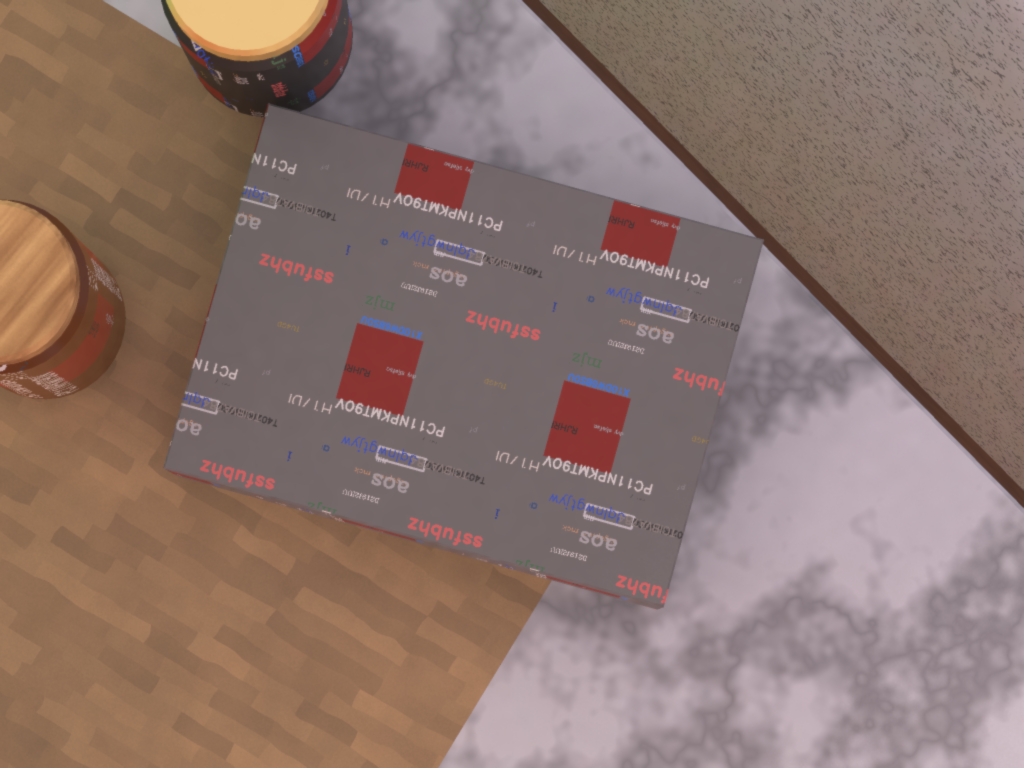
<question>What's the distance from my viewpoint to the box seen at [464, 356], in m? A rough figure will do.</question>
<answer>1.3</answer>
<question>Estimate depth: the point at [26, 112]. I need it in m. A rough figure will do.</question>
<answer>1.4</answer>
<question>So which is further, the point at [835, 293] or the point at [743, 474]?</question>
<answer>point at [835, 293]</answer>
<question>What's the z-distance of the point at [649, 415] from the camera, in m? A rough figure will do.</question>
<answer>1.3</answer>
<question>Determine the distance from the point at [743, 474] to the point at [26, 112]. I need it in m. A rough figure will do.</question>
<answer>0.3</answer>
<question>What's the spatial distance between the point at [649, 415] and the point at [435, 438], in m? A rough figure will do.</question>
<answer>0.1</answer>
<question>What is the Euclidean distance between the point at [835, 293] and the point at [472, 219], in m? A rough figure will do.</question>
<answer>0.8</answer>
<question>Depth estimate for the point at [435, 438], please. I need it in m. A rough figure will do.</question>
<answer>1.3</answer>
